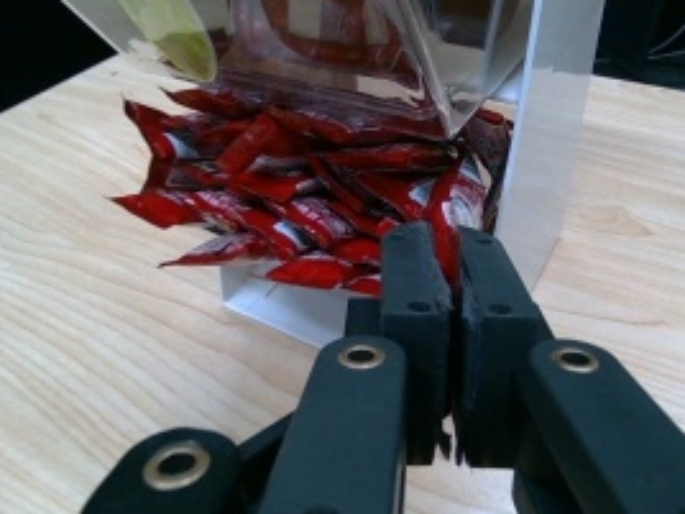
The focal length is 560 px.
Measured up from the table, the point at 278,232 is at 9.5 cm.
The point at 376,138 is 12.3 cm above the table.
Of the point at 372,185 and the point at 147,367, the point at 372,185 is higher.
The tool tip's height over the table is 12.9 cm.
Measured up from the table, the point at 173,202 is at 9.5 cm.
